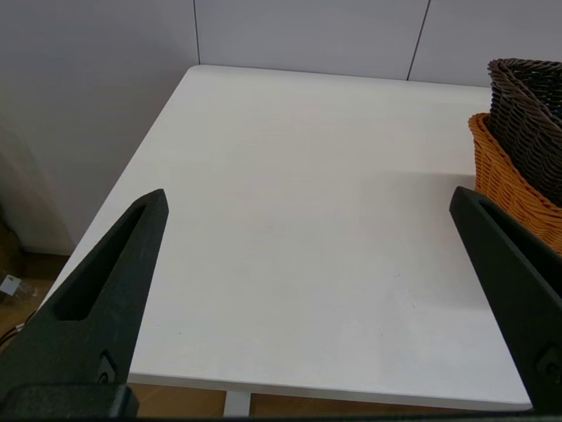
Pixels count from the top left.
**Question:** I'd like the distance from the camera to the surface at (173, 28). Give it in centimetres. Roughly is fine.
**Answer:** 67 centimetres or so.

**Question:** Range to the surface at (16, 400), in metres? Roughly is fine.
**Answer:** Estimated at 0.06 metres.

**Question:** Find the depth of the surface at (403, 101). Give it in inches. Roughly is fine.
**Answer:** 26 inches from the camera.

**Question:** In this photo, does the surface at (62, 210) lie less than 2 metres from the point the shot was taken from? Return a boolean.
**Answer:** true

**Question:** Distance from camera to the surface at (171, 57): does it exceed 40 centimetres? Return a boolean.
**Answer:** true

